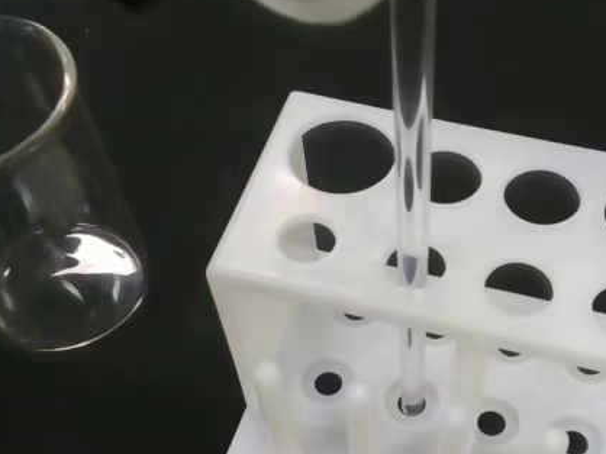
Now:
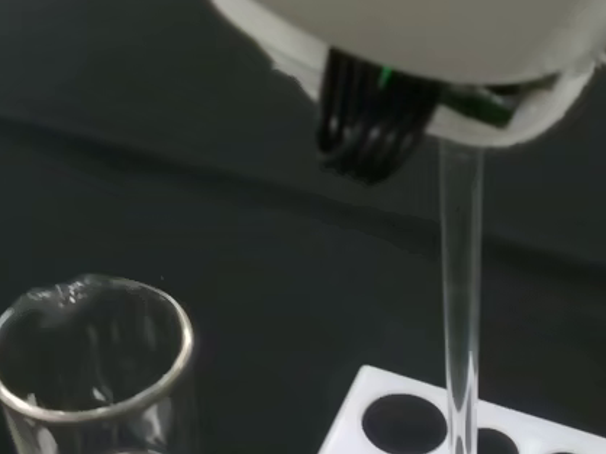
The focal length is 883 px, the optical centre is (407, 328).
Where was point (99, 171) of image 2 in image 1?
out of view
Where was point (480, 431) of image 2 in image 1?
[434, 156]
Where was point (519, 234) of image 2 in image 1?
out of view
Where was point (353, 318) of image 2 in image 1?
[307, 53]
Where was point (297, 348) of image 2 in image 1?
[245, 94]
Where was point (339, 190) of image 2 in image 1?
out of view
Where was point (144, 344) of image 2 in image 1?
[31, 92]
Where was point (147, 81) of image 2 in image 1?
out of view
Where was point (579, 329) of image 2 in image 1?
[574, 40]
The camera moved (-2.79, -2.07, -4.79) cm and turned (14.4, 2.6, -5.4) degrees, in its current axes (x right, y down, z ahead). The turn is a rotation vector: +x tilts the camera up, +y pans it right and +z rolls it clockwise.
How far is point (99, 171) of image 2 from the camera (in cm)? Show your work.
Match in image 1: out of view, so can't triangulate
Depth ≈ 53.3 cm
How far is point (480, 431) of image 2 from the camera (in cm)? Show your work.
Match in image 1: (434, 156)
Lens distortion: small
With the camera's turn undone = (434, 156) rotated by (-14.4, -2.6, 5.4) degrees = (399, 381)
Shift in x = 399 − 480 = -81 px
Pixels from centre = 399 − 407 = -8 px
Depth = (focal length × move right − pixels from centre × move ahead) / shift = (883 × (-2.79) − (-8) × (-4.79)) / (-81) = (-2463.57 − 38.32) / (-81) = -2501.89 / (-81) = 30.9 cm
